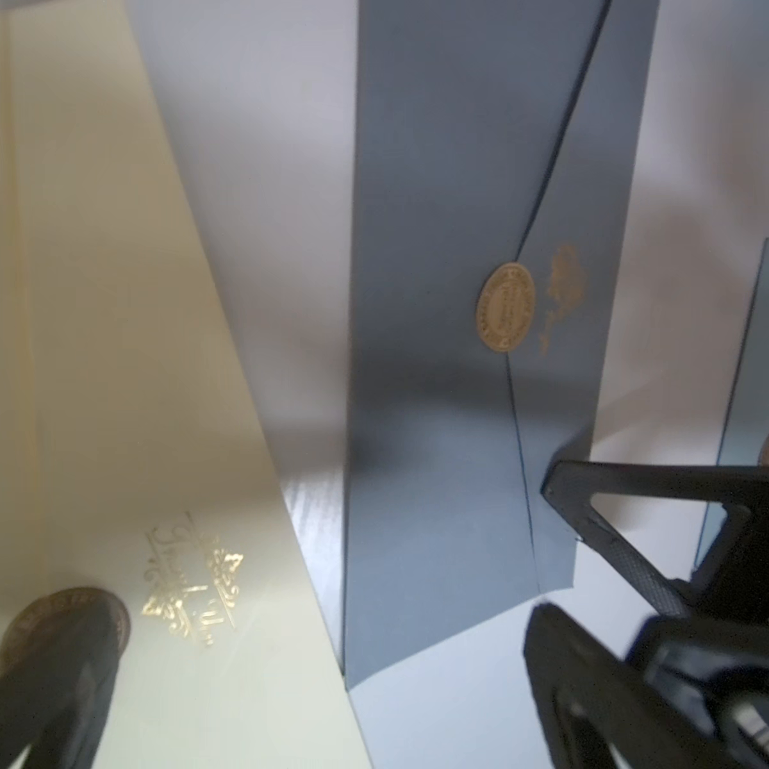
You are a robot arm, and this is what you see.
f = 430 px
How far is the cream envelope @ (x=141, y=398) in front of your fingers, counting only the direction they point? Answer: 2.0 cm
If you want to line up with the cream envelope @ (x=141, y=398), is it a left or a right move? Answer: left
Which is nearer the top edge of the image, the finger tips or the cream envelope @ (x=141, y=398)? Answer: the cream envelope @ (x=141, y=398)
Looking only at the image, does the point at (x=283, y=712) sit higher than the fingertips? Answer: no
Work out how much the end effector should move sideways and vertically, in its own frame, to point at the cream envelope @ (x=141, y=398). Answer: 3.9 cm left and 4.3 cm up
